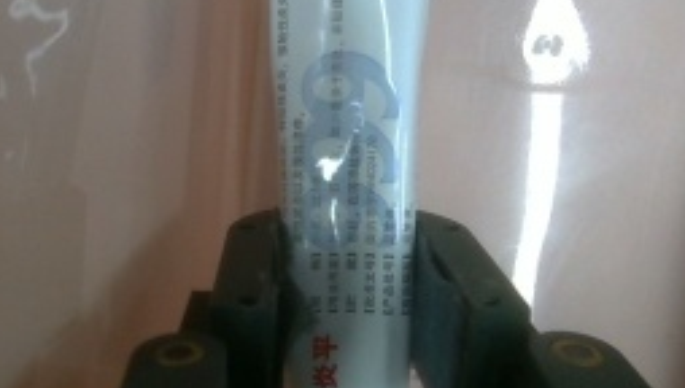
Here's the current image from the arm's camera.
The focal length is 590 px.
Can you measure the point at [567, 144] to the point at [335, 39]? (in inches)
3.4 in.
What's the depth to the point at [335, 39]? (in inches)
3.1 in.
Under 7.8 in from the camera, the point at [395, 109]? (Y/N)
Y.
